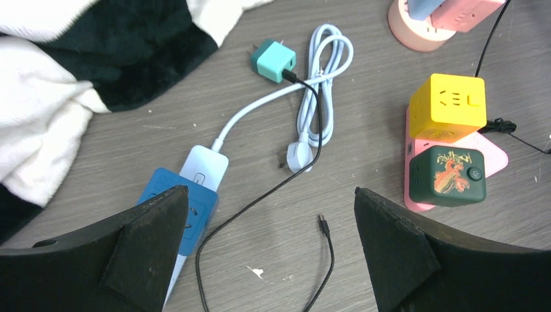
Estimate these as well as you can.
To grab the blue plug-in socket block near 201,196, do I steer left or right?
Left.

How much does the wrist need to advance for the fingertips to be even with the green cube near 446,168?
9.3 cm.

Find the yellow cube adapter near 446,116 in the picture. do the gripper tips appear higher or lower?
Lower.

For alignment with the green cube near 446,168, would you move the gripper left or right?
Right.

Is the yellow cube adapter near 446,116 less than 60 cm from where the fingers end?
Yes.

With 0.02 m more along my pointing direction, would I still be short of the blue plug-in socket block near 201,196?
Yes.

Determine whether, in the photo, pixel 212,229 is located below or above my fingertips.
Below.

